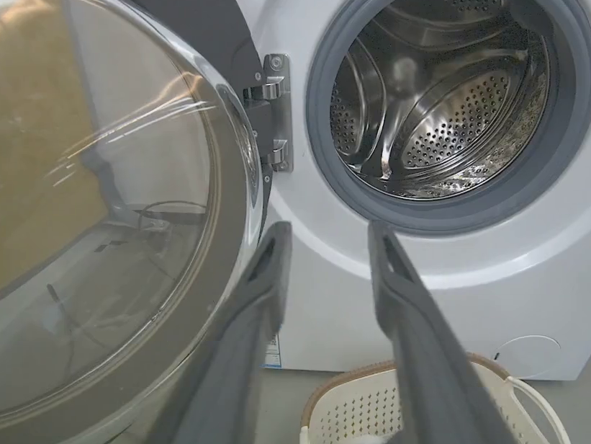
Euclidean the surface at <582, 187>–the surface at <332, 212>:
32.5 cm
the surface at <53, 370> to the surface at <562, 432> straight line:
50.9 cm
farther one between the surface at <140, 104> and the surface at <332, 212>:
the surface at <332, 212>
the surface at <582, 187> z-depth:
39.9 cm
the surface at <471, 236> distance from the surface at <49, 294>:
46.1 cm
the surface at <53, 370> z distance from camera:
28.6 cm
